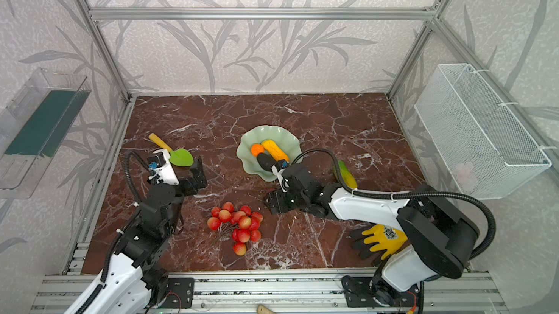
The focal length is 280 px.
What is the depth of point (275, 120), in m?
1.16
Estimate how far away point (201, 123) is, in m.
1.14
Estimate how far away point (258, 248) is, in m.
0.83
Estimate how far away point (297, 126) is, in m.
1.14
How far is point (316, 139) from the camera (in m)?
1.09
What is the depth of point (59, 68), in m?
0.85
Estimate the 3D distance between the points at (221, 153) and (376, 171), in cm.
56.8
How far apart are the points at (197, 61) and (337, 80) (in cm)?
61.5
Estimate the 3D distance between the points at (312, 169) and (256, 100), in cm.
39.2
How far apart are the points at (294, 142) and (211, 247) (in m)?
0.45
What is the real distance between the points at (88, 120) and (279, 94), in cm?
77.4
